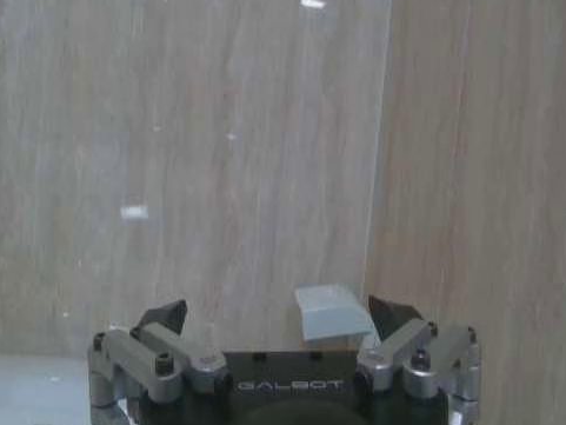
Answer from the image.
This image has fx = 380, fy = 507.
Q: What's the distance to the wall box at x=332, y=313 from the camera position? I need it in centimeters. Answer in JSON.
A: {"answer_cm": 62.1}
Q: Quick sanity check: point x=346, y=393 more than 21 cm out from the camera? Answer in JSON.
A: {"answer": false}
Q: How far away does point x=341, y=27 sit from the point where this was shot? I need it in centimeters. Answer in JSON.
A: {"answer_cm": 72.3}
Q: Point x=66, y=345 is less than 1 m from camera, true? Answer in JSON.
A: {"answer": true}
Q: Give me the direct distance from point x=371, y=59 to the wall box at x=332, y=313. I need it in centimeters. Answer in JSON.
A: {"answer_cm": 37.4}
